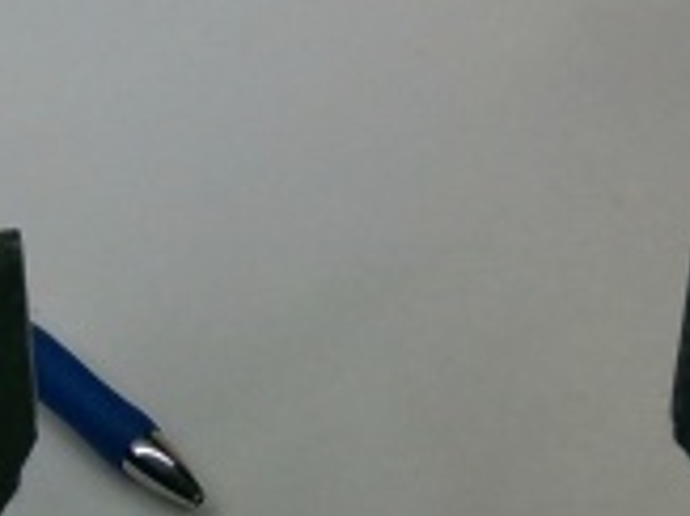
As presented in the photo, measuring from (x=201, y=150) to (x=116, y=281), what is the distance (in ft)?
0.16

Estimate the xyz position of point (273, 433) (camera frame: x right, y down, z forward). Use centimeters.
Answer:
(-1.5, 3.6, 19.0)

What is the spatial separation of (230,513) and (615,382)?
3.31 inches

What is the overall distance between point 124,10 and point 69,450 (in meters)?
0.16

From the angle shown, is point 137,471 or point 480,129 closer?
point 137,471

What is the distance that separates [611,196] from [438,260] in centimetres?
4.9

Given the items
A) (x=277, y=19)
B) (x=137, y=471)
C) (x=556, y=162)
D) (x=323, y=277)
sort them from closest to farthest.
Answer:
(x=137, y=471) → (x=323, y=277) → (x=556, y=162) → (x=277, y=19)

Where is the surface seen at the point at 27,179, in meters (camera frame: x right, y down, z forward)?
(-0.085, -0.021, 0.240)

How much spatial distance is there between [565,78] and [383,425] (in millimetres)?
127

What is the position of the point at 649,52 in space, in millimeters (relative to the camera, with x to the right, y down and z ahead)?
(89, -60, 273)

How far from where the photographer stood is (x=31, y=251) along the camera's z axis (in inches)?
8.80

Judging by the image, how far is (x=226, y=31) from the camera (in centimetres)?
28.4

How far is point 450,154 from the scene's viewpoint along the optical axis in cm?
24.5

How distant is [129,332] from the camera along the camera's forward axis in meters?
0.21

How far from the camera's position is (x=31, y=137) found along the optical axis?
252 millimetres

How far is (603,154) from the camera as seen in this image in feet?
0.80

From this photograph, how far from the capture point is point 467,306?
21.1 cm

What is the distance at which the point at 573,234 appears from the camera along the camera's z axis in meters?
0.23

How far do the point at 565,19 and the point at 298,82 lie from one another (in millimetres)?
86

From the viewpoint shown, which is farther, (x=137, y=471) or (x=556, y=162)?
(x=556, y=162)

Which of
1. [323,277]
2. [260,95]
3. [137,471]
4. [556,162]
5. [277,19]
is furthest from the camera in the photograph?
[277,19]

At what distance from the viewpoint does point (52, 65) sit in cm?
27.5

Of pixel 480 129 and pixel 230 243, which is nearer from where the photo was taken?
pixel 230 243
